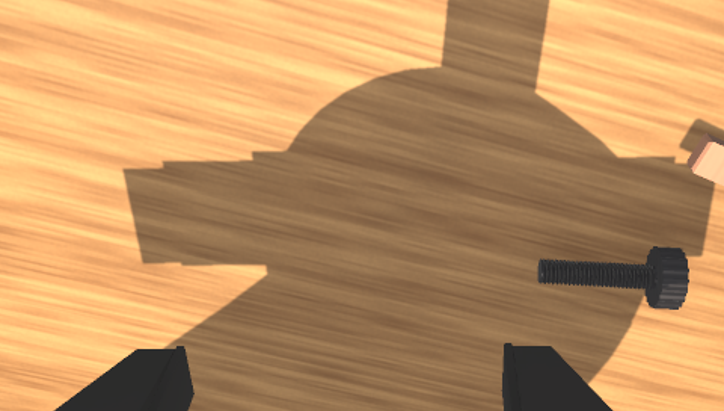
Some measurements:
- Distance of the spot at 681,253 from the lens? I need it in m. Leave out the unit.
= 0.148
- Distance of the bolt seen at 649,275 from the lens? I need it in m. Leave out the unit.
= 0.149
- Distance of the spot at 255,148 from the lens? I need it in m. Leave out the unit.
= 0.151
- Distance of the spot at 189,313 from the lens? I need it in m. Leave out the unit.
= 0.169
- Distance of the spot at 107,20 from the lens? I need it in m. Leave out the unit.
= 0.143
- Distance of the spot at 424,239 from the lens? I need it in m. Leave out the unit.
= 0.158
